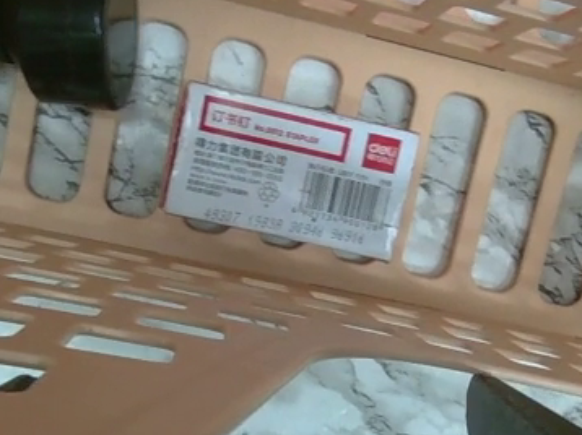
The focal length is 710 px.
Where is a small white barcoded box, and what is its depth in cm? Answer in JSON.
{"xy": [285, 171], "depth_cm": 21.4}
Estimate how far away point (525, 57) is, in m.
0.200
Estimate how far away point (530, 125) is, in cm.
22.6
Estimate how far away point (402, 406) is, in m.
0.242
